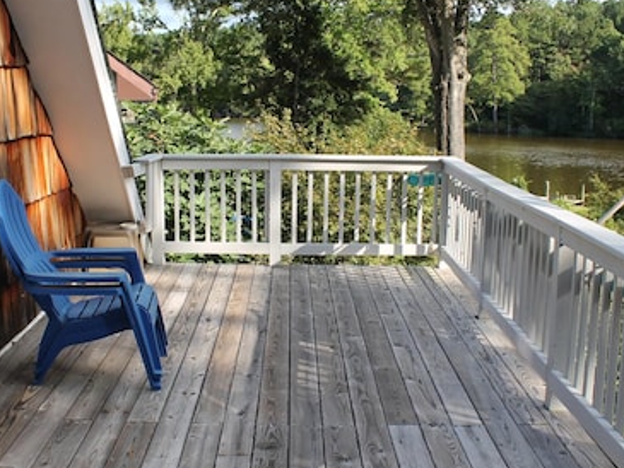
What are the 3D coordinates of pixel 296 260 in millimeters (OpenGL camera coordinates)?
(-167, -279, -8591)

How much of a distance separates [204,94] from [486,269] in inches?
775

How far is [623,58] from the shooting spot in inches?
1254

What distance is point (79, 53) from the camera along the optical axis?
4.25m

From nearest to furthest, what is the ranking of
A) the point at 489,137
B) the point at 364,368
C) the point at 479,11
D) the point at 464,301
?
the point at 364,368
the point at 464,301
the point at 479,11
the point at 489,137

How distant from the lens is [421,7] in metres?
12.2

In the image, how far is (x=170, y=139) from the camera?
288 inches

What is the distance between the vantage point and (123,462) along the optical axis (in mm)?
2933

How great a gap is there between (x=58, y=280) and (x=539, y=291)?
85.1 inches

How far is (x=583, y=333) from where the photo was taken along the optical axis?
322 centimetres

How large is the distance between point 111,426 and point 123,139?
2267mm

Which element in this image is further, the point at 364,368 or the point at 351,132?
the point at 351,132

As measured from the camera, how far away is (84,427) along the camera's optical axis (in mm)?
3218

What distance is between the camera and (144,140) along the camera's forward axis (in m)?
7.13

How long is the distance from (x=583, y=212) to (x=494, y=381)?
13.0 meters

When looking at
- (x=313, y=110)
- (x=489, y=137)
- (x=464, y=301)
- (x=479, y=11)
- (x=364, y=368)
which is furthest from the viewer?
(x=489, y=137)

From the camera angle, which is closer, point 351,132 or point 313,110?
point 351,132

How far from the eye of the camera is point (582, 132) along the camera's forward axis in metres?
37.8

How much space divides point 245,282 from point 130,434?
2642mm

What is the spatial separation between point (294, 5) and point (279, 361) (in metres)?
14.3

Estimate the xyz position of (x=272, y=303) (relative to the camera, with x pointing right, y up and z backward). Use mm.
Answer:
(-256, -444, -5211)

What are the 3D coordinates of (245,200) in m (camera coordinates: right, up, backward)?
(-0.70, 0.35, -8.44)

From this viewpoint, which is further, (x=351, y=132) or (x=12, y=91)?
(x=351, y=132)
